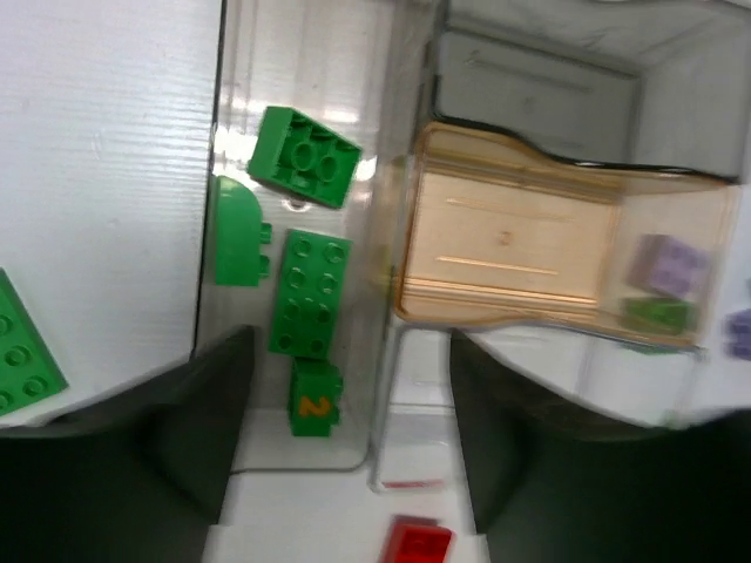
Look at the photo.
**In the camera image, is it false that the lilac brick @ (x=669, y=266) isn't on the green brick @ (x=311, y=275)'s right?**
yes

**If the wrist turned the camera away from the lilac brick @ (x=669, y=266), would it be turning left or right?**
left

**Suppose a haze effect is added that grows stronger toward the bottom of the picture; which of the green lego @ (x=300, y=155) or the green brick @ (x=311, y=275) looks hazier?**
the green brick

